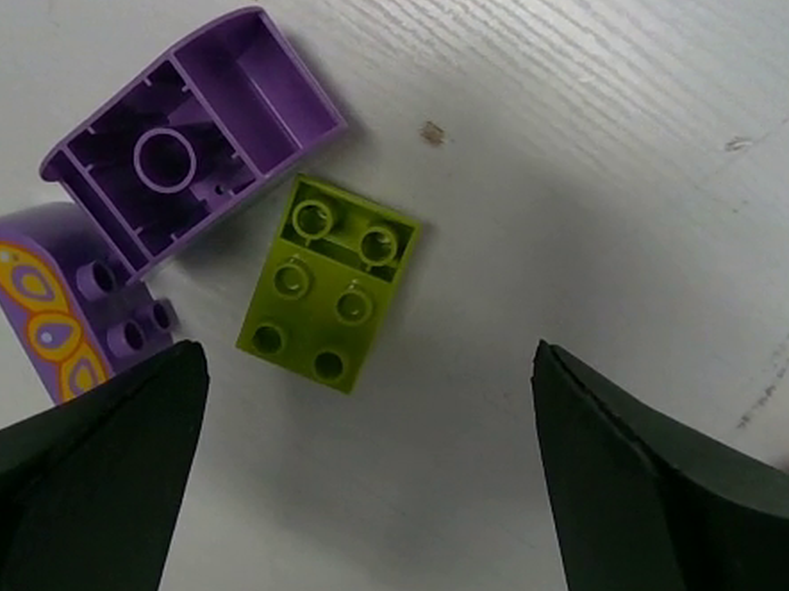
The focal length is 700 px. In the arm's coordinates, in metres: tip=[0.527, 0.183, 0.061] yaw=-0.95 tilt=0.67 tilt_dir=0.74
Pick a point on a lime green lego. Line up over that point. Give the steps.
Lime green lego: pixel (340, 250)
Where the gripper would land: (381, 328)
Offset right in the picture ≈ -0.010 m
Offset up in the picture ≈ 0.018 m
Picture right, in the arm's axes = (cos(yaw), sin(yaw)) = (cos(-0.95), sin(-0.95)) = (0.582, -0.813)
Picture up, in the arm's axes = (-sin(yaw), cos(yaw)) = (0.813, 0.582)
Move = offset right × picture right + offset up × picture up = -0.010 × (0.582, -0.813) + 0.018 × (0.813, 0.582) = (0.009, 0.019) m
New position = tip + move = (0.527, 0.183) + (0.009, 0.019) = (0.536, 0.202) m
Distance to move = √(0.009² + 0.019²) = 0.021 m
Lined up before the move (within 0.02 m)? 0.021 ≥ 0.02, so no
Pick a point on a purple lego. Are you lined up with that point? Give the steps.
Purple lego: pixel (225, 109)
Where the gripper would land: (381, 328)
Offset right in the picture ≈ -0.029 m
Offset up in the picture ≈ 0.051 m
Picture right, in the arm's axes = (cos(yaw), sin(yaw)) = (cos(-0.95), sin(-0.95)) = (0.582, -0.813)
Picture up, in the arm's axes = (-sin(yaw), cos(yaw)) = (0.813, 0.582)
Move = offset right × picture right + offset up × picture up = -0.029 × (0.582, -0.813) + 0.051 × (0.813, 0.582) = (0.025, 0.053) m
New position = tip + move = (0.527, 0.183) + (0.025, 0.053) = (0.552, 0.236) m
Distance to move = √(0.025² + 0.053²) = 0.059 m
Lined up (within 0.02 m)? 0.059 ≥ 0.02, so no
